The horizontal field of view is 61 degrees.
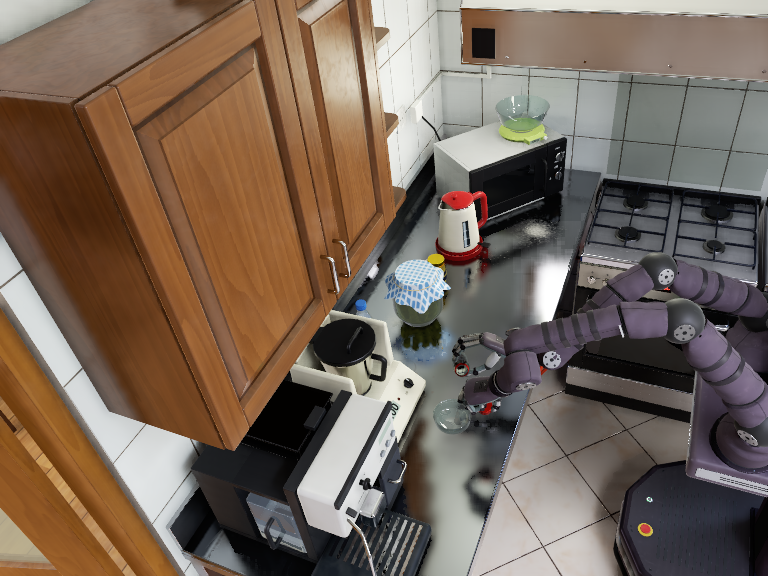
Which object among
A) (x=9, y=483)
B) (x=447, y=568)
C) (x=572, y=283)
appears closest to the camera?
(x=9, y=483)

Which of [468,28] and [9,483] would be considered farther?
[468,28]

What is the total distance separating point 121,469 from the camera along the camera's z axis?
1.423 metres

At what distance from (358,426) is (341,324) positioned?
0.410 metres

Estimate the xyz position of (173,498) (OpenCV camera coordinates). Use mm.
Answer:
(-525, 525, 1615)

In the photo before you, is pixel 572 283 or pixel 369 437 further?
pixel 572 283

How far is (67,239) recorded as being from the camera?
985 mm

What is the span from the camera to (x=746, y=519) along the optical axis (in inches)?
86.16

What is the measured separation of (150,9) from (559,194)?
78.49 inches

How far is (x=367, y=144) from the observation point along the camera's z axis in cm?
155.7

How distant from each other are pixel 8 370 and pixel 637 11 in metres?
1.473

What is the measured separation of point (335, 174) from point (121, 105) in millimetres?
629

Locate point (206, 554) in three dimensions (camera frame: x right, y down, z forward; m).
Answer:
(-0.453, 0.680, 1.652)

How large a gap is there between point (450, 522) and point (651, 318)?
28.15 inches

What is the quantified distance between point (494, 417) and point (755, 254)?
117.2cm

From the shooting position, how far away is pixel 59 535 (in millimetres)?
1562

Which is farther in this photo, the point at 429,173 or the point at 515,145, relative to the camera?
the point at 429,173

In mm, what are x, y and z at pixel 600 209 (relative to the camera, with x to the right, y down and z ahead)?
(863, -313, 2581)

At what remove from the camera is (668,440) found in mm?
2744

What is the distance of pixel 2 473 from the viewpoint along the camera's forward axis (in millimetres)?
1395

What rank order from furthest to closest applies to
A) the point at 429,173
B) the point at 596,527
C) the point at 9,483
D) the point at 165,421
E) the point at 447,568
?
1. the point at 429,173
2. the point at 596,527
3. the point at 447,568
4. the point at 9,483
5. the point at 165,421

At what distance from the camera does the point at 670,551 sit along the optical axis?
2135mm

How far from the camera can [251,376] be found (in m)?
1.246
